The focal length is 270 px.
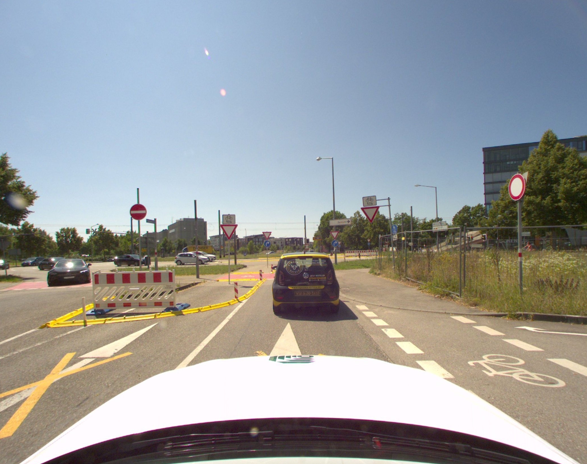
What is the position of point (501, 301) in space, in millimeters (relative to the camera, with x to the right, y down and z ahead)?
(4838, 1595, 6391)

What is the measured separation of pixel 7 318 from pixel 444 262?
1352cm

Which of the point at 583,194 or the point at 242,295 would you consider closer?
the point at 242,295

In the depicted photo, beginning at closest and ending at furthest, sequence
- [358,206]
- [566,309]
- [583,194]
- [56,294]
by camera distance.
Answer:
[566,309]
[56,294]
[358,206]
[583,194]

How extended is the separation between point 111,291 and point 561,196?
41.1 meters

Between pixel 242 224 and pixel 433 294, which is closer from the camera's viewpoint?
pixel 433 294

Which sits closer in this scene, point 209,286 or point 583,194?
point 209,286

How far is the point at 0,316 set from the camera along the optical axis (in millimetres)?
7025

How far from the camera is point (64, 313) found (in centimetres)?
705

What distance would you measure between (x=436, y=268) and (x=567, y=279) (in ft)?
12.5

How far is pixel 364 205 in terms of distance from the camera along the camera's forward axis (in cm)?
1301

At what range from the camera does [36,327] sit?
5.66m

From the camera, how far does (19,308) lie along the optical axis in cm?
804

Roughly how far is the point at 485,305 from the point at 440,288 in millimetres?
1634

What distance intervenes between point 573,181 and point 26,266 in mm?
99427

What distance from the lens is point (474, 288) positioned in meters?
7.34

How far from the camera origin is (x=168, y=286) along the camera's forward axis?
1070cm

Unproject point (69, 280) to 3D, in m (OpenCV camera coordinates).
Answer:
(-12.86, 2.75, 15.30)

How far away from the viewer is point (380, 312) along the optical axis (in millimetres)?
6568

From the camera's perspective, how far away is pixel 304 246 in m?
51.7

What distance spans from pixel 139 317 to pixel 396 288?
7728 millimetres

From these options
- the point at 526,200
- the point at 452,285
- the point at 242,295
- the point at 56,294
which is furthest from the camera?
the point at 526,200

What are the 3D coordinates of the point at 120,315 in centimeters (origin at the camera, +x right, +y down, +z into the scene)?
(-420, 201, 642)
